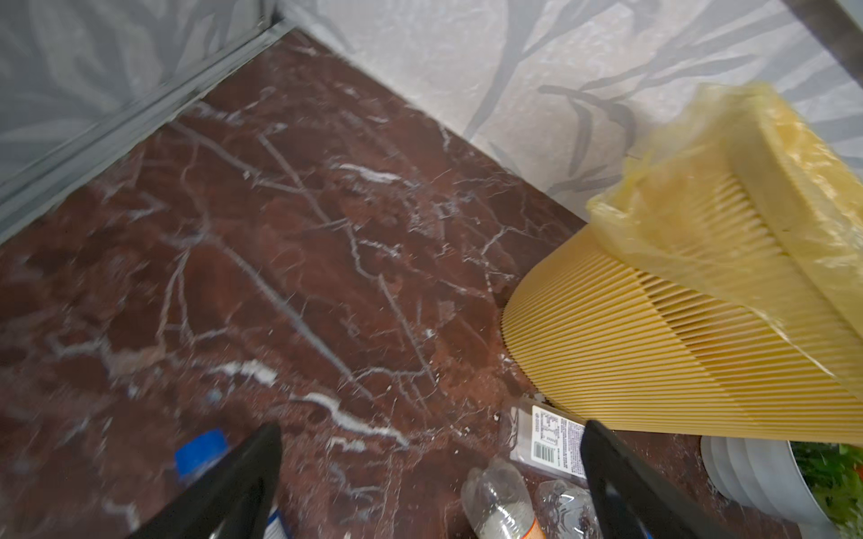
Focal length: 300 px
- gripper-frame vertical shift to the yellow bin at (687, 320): down: 0.05 m
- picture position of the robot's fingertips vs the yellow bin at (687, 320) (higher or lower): lower
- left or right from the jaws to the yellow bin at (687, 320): right
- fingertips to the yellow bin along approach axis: 0.12 m
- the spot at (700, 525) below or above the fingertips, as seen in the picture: below
